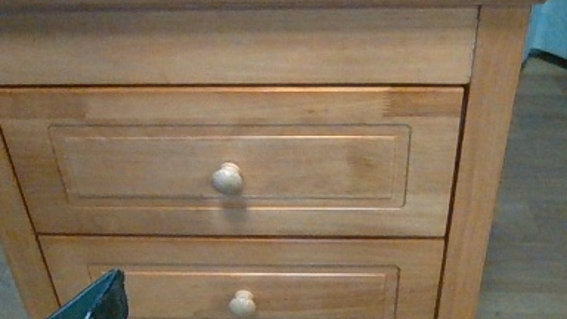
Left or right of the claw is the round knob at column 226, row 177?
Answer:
Left
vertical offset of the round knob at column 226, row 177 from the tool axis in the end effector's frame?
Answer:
18.4 centimetres down
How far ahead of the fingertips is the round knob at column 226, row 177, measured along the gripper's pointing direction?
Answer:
Around 32.3 centimetres
